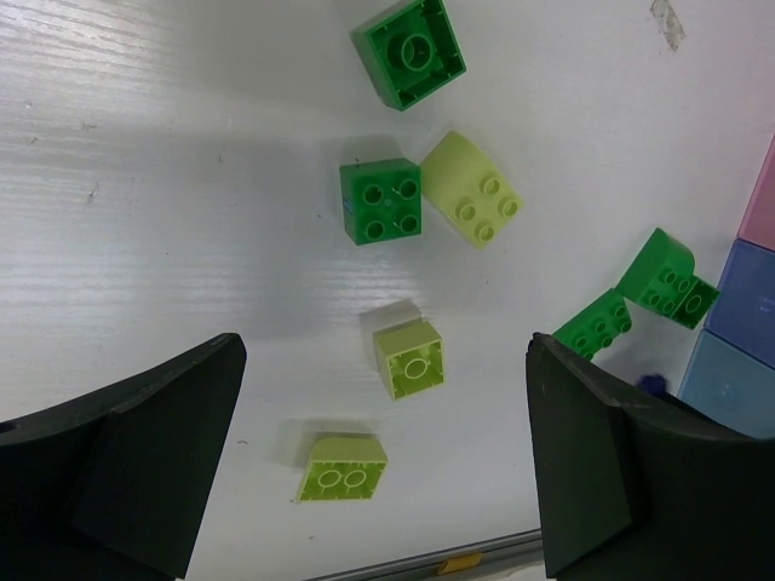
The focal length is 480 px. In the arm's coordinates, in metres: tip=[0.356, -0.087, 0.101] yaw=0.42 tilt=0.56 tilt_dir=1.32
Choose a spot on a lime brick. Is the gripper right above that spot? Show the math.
Lime brick: pixel (464, 184)
Spot straight below the gripper: (307, 253)
Gap right in the picture: about 0.070 m
Gap up in the picture: about 0.031 m
Picture right, in the arm's axes = (cos(yaw), sin(yaw)) = (cos(0.42), sin(0.42)) = (0.913, 0.408)
Picture up, in the arm's axes = (-sin(yaw), cos(yaw)) = (-0.408, 0.913)
Move = gap right * picture right + gap up * picture up = 0.070 * (0.913, 0.408) + 0.031 * (-0.408, 0.913) = (0.051, 0.057) m
Target = tip + move = (0.356, -0.087) + (0.051, 0.057) = (0.407, -0.030) m
Length of the move = sqrt(0.051^2 + 0.057^2) = 0.076 m
Lined up (within 0.02 m)? 0.076 >= 0.02, so no
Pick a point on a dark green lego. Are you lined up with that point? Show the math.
Dark green lego: pixel (407, 45)
Spot straight below the gripper: (307, 253)
Gap right in the picture: about 0.041 m
Gap up in the picture: about 0.088 m
Picture right, in the arm's axes = (cos(yaw), sin(yaw)) = (cos(0.42), sin(0.42)) = (0.913, 0.408)
Picture up, in the arm's axes = (-sin(yaw), cos(yaw)) = (-0.408, 0.913)
Move = gap right * picture right + gap up * picture up = 0.041 * (0.913, 0.408) + 0.088 * (-0.408, 0.913) = (0.002, 0.097) m
Target = tip + move = (0.356, -0.087) + (0.002, 0.097) = (0.358, 0.010) m
Length of the move = sqrt(0.002^2 + 0.097^2) = 0.097 m
Lined up (within 0.02 m)? 0.097 >= 0.02, so no
